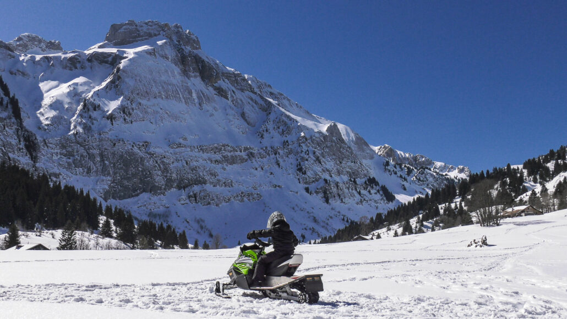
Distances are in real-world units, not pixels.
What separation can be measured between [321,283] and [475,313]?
9.06 feet

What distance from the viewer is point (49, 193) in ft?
254

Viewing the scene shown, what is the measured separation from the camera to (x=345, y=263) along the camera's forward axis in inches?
631

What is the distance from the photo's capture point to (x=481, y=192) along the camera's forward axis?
58.6 meters

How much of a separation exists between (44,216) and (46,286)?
252 ft

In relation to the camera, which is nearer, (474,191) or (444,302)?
(444,302)

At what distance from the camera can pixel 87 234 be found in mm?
61406

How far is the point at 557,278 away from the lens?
1146cm

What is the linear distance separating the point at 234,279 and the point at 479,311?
511 centimetres

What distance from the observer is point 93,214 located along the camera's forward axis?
3083 inches

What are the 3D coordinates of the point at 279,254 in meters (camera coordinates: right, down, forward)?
(-0.09, 2.10, 7.64)

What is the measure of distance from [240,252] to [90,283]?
3.64 metres

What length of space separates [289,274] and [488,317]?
3.70 metres

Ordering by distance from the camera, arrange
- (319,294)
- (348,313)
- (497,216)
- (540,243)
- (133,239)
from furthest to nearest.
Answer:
1. (133,239)
2. (497,216)
3. (540,243)
4. (319,294)
5. (348,313)

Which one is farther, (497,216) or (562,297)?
(497,216)

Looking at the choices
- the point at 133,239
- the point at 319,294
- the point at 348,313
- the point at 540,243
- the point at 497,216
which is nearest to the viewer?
the point at 348,313

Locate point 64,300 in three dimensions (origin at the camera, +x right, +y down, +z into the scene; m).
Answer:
(-4.02, 2.59, 6.36)

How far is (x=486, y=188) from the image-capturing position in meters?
60.1

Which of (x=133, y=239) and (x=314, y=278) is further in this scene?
(x=133, y=239)

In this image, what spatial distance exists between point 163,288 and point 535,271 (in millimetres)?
13514

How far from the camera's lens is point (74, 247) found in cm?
4756

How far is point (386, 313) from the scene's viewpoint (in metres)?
5.98

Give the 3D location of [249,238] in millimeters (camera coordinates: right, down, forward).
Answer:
(-835, 1962, 8562)
